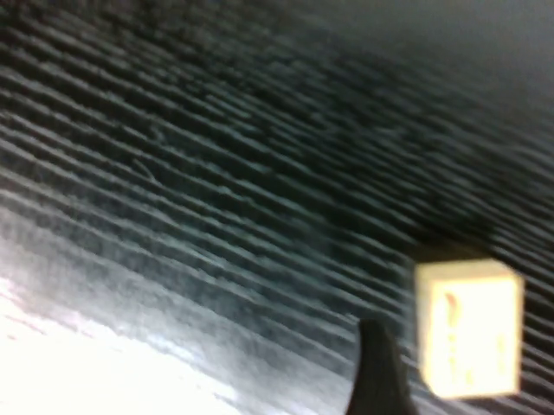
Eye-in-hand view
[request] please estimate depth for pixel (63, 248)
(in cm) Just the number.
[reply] 14.5
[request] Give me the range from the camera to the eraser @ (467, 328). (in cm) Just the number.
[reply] 13.6
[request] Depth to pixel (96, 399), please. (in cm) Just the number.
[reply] 15.6
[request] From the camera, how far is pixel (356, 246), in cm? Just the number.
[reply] 14.8
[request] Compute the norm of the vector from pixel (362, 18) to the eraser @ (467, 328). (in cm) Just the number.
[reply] 8.4
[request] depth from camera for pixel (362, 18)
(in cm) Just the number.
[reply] 13.3
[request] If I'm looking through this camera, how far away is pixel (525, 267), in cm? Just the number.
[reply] 15.1
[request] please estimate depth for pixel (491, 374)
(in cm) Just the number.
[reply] 14.0
